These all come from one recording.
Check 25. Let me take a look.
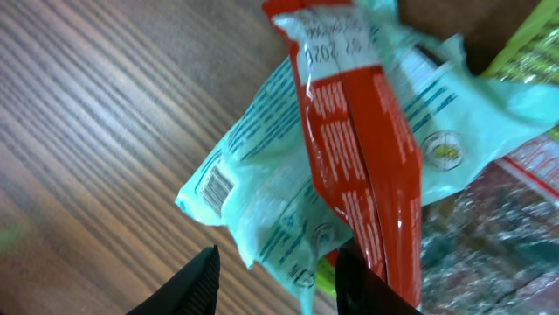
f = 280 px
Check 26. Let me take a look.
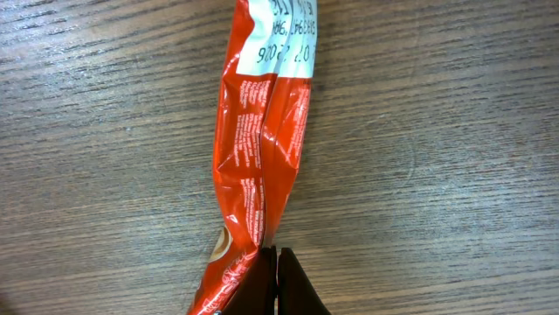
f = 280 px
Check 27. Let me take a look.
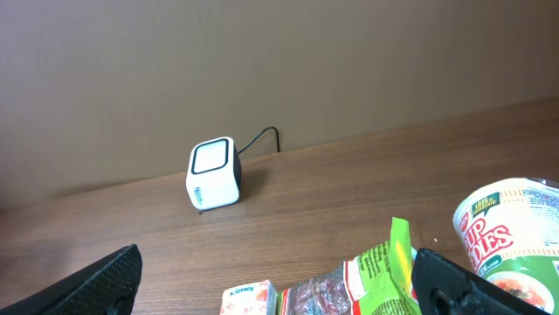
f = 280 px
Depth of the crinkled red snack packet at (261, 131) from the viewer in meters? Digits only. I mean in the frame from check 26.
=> 0.093
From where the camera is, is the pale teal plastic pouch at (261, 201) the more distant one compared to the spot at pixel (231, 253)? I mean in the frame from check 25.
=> no
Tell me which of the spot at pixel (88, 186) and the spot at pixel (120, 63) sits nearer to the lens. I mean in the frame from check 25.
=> spot at pixel (120, 63)
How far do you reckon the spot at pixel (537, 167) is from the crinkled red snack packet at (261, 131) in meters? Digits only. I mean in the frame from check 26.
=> 0.105
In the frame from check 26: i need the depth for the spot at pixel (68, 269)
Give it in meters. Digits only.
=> 0.125
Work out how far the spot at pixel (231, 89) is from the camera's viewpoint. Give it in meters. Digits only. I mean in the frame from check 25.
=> 0.132
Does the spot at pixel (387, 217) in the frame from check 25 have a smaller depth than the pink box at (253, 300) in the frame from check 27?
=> yes
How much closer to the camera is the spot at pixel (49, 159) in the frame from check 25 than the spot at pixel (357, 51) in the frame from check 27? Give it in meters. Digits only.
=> 0.373
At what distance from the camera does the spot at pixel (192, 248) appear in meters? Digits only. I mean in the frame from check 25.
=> 0.156
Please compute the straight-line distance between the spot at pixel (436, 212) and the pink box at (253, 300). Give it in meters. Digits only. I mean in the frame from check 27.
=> 0.247
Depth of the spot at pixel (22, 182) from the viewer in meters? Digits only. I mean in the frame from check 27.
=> 0.792
